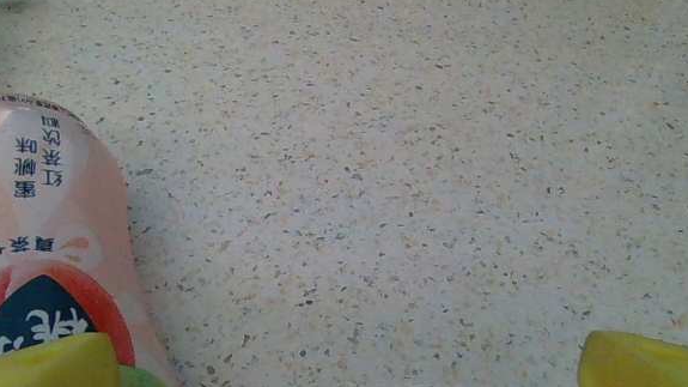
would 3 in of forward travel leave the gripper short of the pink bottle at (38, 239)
No.

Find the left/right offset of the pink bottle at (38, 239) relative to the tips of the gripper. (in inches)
3 to the left

